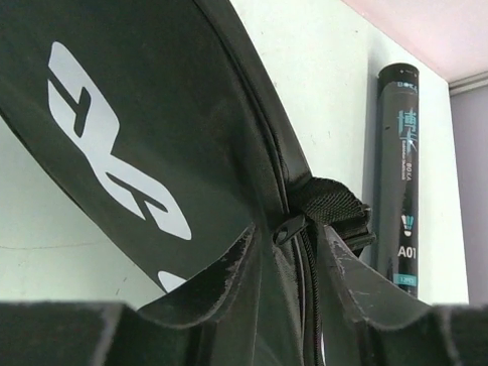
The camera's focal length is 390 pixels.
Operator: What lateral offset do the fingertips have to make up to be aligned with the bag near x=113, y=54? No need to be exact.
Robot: Left: 6 centimeters.
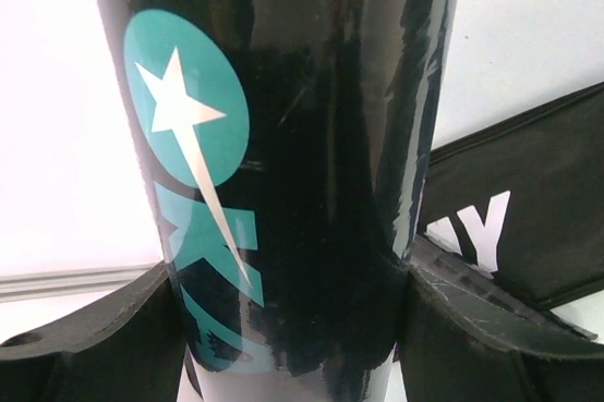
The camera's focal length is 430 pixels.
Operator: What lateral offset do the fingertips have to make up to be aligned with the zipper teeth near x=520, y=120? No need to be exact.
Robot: Right: 15 centimeters.
